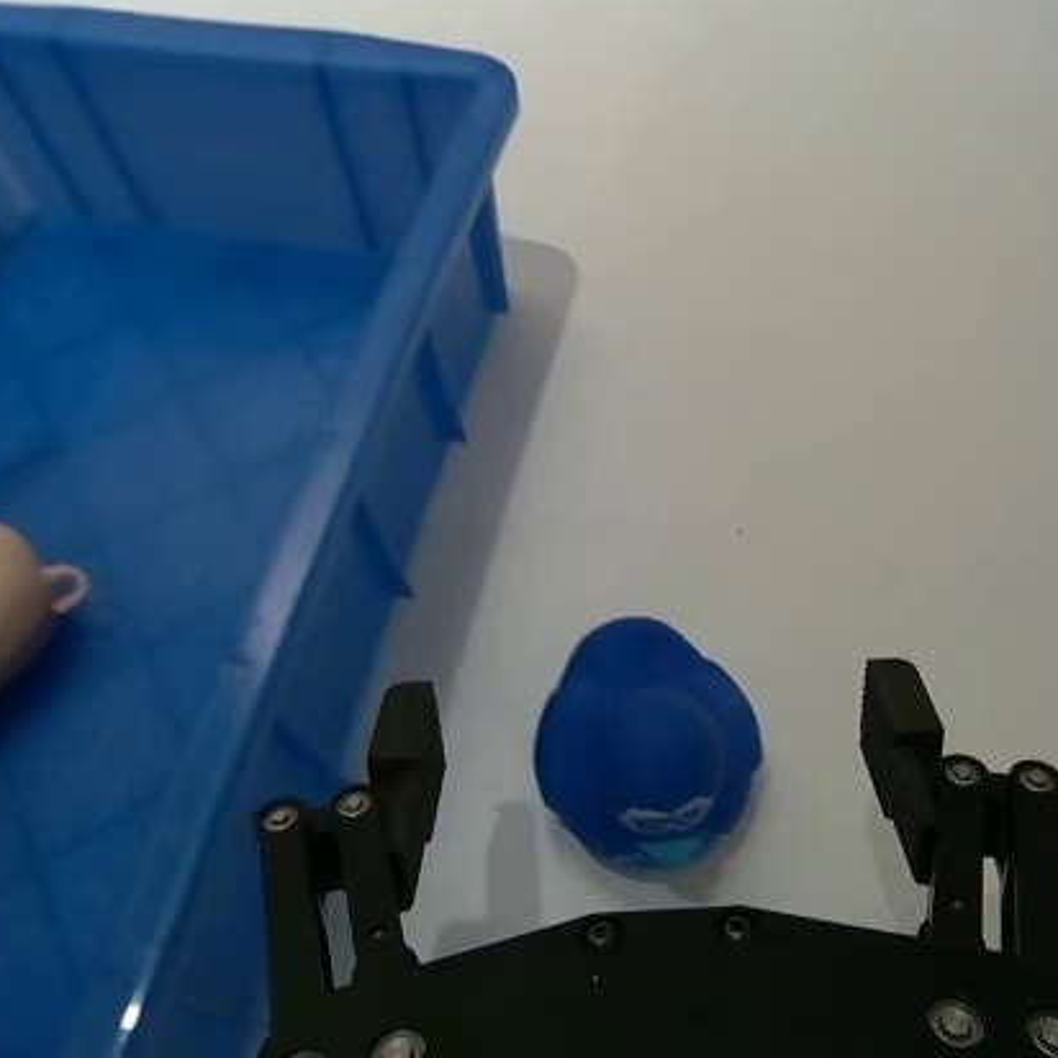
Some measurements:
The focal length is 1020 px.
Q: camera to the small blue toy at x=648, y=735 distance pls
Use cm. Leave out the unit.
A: 18.9
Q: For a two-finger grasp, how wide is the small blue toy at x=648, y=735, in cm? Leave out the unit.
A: 4.7
